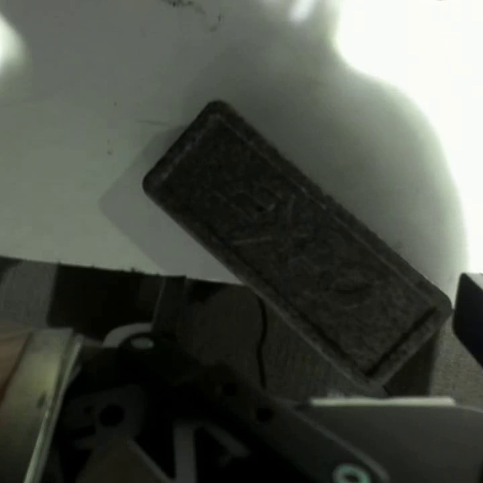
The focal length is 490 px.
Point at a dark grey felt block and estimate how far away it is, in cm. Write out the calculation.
Location: (296, 241)
Edges: (175, 142), (415, 352)
Apparent size = √((415 - 175)² + (352 - 142)²) = 319 px
Real size ≈ 12.0 cm
Distance from the camera = focal length × real size / apparent size = 490 × 12.0 / 319 = 18.4 cm
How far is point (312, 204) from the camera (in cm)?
18.6
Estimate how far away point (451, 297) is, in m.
0.210
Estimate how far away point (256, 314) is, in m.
1.046
